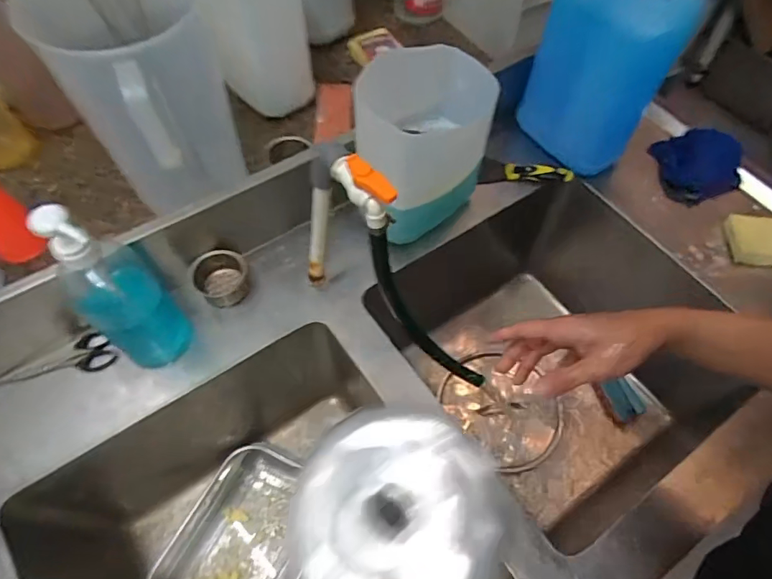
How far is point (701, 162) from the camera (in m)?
0.779
